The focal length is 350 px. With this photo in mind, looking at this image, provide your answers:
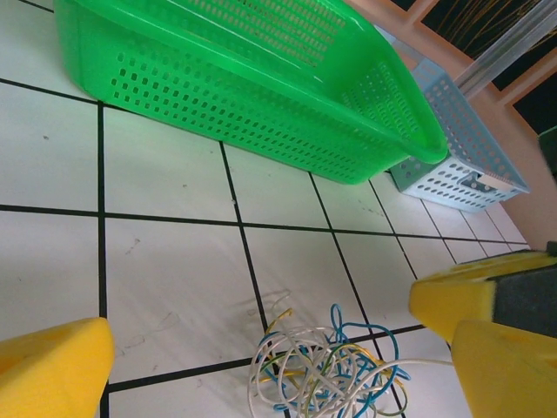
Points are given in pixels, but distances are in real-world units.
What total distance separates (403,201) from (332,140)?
188mm

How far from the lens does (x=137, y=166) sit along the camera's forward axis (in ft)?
0.811

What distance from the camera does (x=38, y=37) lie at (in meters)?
0.263

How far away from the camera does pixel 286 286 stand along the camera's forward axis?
261 millimetres

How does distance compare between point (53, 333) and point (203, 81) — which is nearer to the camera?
point (53, 333)

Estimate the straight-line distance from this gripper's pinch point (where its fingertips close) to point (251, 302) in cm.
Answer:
14.7

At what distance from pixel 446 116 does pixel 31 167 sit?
0.630m

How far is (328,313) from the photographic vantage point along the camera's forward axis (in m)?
0.269

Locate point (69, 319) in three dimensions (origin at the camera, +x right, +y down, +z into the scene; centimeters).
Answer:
(-10.5, 5.5, 17.3)

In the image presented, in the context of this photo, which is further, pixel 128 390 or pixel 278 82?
pixel 278 82

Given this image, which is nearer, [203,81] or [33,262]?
[33,262]

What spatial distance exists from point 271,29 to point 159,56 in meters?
0.261

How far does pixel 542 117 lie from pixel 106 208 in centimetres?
80.1

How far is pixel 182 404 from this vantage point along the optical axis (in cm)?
17.9

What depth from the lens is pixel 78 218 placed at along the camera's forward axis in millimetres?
204

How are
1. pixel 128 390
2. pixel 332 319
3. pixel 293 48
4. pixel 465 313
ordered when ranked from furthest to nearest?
pixel 293 48 → pixel 332 319 → pixel 128 390 → pixel 465 313

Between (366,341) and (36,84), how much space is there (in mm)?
310

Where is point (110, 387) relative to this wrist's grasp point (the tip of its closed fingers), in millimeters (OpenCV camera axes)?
(-83, 52, 73)

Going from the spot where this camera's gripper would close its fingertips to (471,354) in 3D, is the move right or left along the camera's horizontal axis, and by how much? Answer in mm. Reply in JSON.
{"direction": "right", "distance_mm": 48}

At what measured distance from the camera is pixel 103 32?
0.670 feet

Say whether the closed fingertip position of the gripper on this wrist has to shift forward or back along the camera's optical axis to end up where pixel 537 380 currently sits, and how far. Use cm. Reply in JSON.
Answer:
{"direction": "back", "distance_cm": 2.8}

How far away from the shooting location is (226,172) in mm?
294

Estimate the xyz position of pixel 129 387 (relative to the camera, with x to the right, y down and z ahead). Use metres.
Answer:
(-0.074, 0.089, 0.171)

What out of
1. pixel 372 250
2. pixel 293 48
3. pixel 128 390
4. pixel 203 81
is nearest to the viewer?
pixel 128 390

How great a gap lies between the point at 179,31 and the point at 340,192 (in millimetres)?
234

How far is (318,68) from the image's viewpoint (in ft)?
1.569

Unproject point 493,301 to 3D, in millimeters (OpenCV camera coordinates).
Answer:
(86, 36, 136)
